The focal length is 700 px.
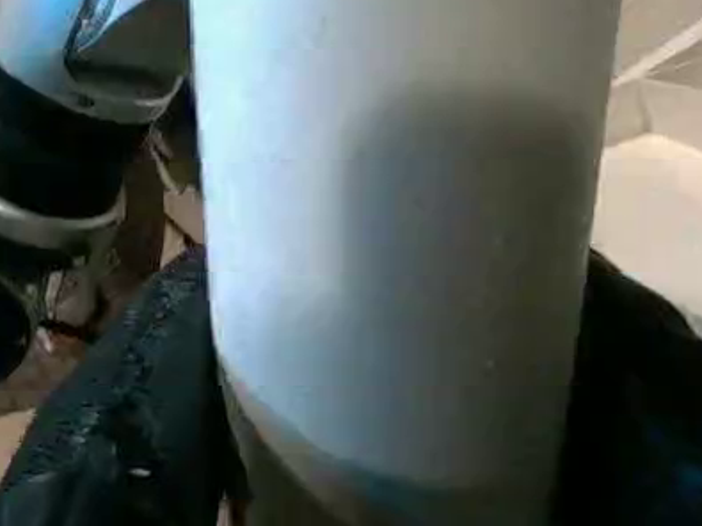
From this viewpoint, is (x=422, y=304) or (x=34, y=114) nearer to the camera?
(x=422, y=304)

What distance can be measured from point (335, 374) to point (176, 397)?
0.056ft

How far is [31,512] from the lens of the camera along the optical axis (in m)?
0.060

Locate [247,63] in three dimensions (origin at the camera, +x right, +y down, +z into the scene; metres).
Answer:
(-0.009, -0.018, 0.061)

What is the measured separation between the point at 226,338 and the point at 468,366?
0.083 ft

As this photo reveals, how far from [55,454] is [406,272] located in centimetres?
3.6

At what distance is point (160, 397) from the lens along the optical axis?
0.234 feet

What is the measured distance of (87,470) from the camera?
2.46 inches

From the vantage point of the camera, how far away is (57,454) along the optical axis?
0.211 feet

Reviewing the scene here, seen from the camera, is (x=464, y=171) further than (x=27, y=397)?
No

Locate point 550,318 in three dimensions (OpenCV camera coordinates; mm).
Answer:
(20, 6, 71)

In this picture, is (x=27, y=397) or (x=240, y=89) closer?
(x=240, y=89)

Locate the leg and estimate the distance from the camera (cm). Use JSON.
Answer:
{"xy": [406, 55], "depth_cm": 5.6}

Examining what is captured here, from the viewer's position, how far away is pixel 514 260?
0.066 metres

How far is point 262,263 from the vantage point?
6.8cm

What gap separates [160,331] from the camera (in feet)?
0.257

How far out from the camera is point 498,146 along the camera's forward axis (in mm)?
61
